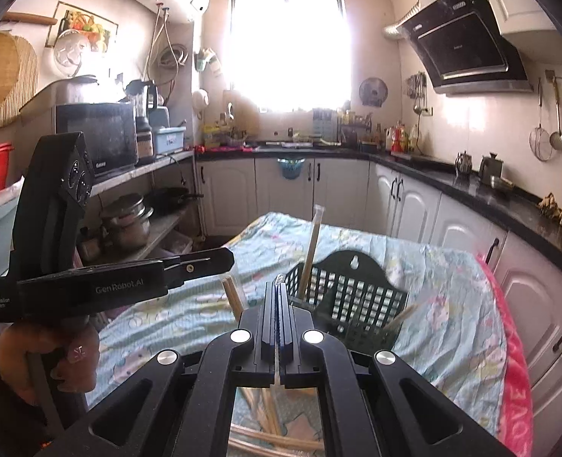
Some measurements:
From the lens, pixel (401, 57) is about 1.60 m away.
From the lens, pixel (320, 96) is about 1.88 m away.
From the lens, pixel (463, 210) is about 0.65 m away.
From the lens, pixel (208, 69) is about 1.69 m away.
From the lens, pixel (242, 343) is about 0.07 m away.
